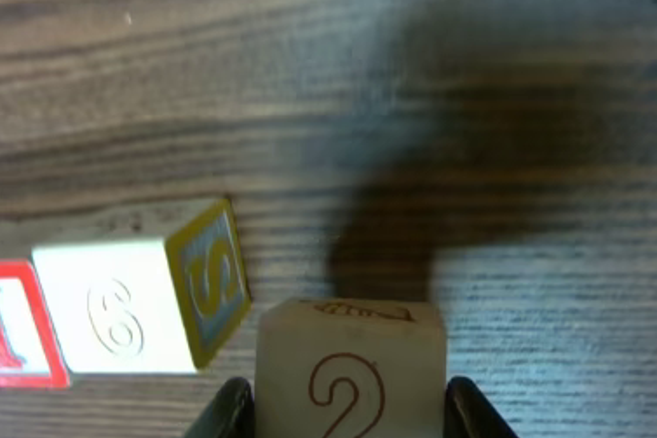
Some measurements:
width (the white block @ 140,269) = 1.6 inches
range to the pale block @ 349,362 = 3.4 inches
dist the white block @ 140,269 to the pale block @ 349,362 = 1.8 inches
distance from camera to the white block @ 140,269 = 4.2 inches
